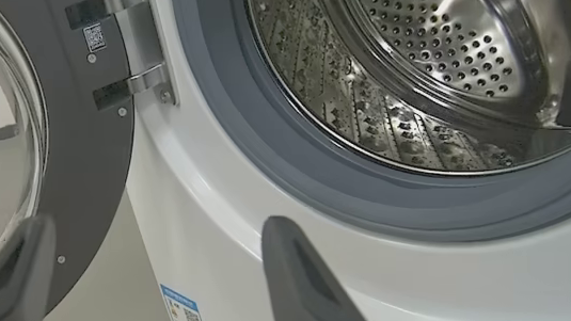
Query: how far away is point column 330, row 204 from the camera in this shot
I need it in m. Roughly is fine. Answer in JSON.
Result: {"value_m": 0.43}
Query: Tell me how far into the scene point column 220, row 47 sits, measured from the camera. I need it in m. Roughly is fine. Answer in JSON.
Result: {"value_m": 0.42}
Query: Estimate depth: point column 340, row 247. I need it in m. Roughly is fine. Answer in JSON.
Result: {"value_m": 0.44}
Query: I'd like the distance from the camera to point column 343, row 169. I need it in m. Roughly is fine. Answer in JSON.
Result: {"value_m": 0.44}
